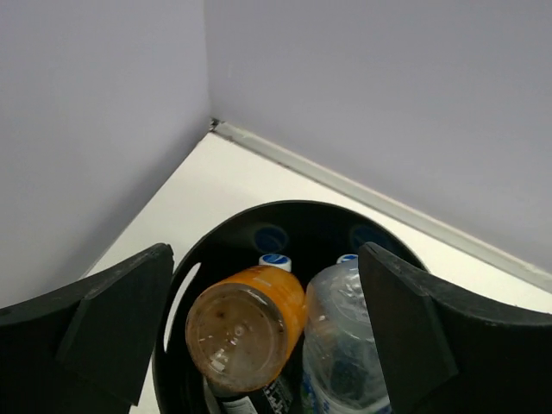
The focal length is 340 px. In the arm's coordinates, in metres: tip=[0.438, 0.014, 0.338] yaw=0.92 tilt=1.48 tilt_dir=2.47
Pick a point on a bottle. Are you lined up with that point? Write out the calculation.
Bottle: at (343, 383)
Spot straight below the gripper: (254, 295)
Offset right in the picture: about 0.058 m
Offset up in the picture: about -0.043 m
Picture right, in the arm's axes = (cos(yaw), sin(yaw)) = (cos(0.92), sin(0.92)) = (0.606, 0.796)
Picture up, in the arm's axes = (-sin(yaw), cos(yaw)) = (-0.796, 0.606)
Move = offset right * picture right + offset up * picture up = 0.058 * (0.606, 0.796) + (-0.043) * (-0.796, 0.606) = (0.069, 0.020) m
Target = tip + move = (0.438, 0.014) + (0.069, 0.020) = (0.507, 0.034) m
Length of the move = sqrt(0.069^2 + 0.020^2) = 0.072 m
Lined up (within 0.02 m)? 0.072 >= 0.02, so no
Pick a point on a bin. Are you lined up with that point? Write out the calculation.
Bin: at (311, 232)
Spot straight below the gripper: (254, 295)
Offset right in the picture: about 0.048 m
Offset up in the picture: about 0.071 m
Picture right, in the arm's axes = (cos(yaw), sin(yaw)) = (cos(0.92), sin(0.92)) = (0.606, 0.796)
Picture up, in the arm's axes = (-sin(yaw), cos(yaw)) = (-0.796, 0.606)
Move = offset right * picture right + offset up * picture up = 0.048 * (0.606, 0.796) + 0.071 * (-0.796, 0.606) = (-0.027, 0.081) m
Target = tip + move = (0.438, 0.014) + (-0.027, 0.081) = (0.411, 0.095) m
Length of the move = sqrt((-0.027)^2 + 0.081^2) = 0.085 m
Lined up (within 0.02 m)? 0.085 >= 0.02, so no
